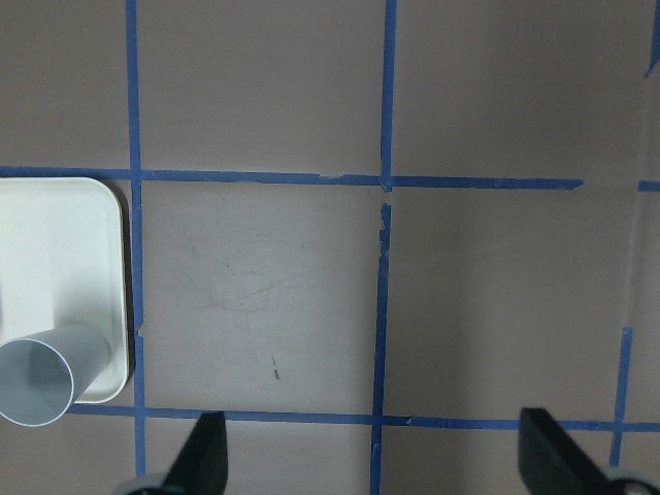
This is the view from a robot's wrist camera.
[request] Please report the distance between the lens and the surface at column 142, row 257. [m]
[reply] 0.468 m
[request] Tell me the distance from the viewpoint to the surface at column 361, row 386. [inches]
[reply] 18.9 in
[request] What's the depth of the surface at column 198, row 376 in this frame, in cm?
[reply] 48.2 cm
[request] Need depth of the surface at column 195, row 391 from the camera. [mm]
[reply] 484 mm
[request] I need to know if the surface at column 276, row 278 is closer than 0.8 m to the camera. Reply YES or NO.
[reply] YES
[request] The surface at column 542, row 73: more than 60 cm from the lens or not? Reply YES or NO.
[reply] NO
